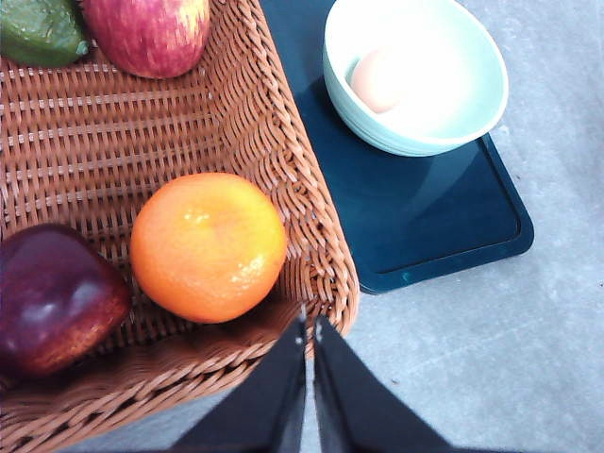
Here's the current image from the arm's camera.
More than 0.1 m wide: is that true of the orange fruit at (209, 243)? Write 1 for yes and 0 for no. 0
Looking at this photo, is the orange fruit at (209, 243) or the green fruit at (41, 30) farther from where the picture was taken? The green fruit
Please report the distance between the lens and the wicker basket. I need it in m. ~0.262 m
